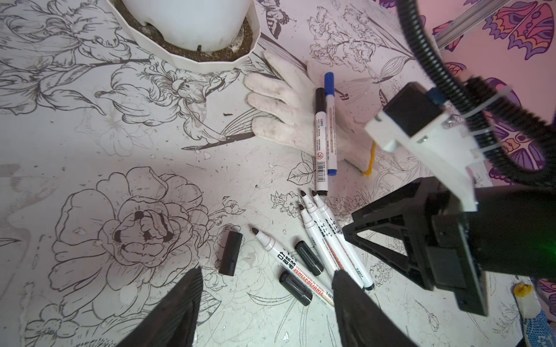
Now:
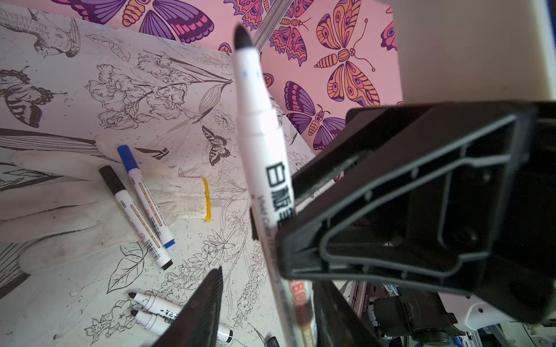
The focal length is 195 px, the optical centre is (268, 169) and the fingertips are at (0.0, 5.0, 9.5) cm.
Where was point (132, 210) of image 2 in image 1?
[324, 130]
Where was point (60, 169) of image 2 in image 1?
[285, 72]
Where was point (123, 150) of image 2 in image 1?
[329, 76]
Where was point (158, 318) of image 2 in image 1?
[315, 225]
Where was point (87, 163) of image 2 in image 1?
[299, 77]
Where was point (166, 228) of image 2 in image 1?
[334, 157]
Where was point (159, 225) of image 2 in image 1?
[330, 150]
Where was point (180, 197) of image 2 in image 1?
[350, 141]
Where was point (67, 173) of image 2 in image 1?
[287, 78]
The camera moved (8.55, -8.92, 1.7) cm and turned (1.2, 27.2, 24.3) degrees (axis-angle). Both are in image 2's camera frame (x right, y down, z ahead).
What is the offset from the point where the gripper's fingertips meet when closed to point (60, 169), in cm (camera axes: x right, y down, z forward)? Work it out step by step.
In image 1: (285, 72)
Lens distortion: small
Corrected for the turn = (285, 72) rotated by (-1.2, -27.2, -24.3) degrees = (144, 88)
Parallax in x = 144 - 60 = 84 px
Pixels from centre = 144 - 268 = -124 px
Depth = (focal length × move right - pixels from centre × move ahead) / parallax = (195 × 8.55 - (-124) × 1.7) / 84 = (1667.25 - (-210.8)) / 84 = 1878.05 / 84 = 22.4 cm
Right of the camera = (x - centre x) × depth / focal length = (60 - 268) × 22.4 / 195 = -23.9 cm
Down from the camera = (y - centre y) × depth / focal length = (169 - 169) × 22.4 / 195 = 0.0 cm
From the fingertips = (right, down, depth) - fingertips = (-23.9, 0.0, 22.4) - (0.0, 5.0, 9.5) = (-23.9, -5.0, 12.9) cm
If I closed now, would that point be between the fingertips? no
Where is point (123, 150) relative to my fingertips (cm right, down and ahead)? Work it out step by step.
In image 1: (329, 76)
Lens distortion: small
Corrected for the turn = (329, 76) rotated by (-1.2, -27.2, -24.3) degrees = (194, 82)
Parallax in x = 194 - 123 = 71 px
Pixels from centre = 194 - 268 = -74 px
Depth = (focal length × move right - pixels from centre × move ahead) / parallax = (195 × 8.55 - (-74) × 1.7) / 71 = (1667.25 - (-125.8)) / 71 = 1793.05 / 71 = 25.3 cm
Right of the camera = (x - centre x) × depth / focal length = (123 - 268) × 25.3 / 195 = -18.8 cm
Down from the camera = (y - centre y) × depth / focal length = (150 - 169) × 25.3 / 195 = -2.5 cm
From the fingertips = (right, down, depth) - fingertips = (-18.8, -2.5, 25.3) - (0.0, 5.0, 9.5) = (-18.8, -7.5, 15.8) cm
If I closed now, would that point be between the fingertips? no
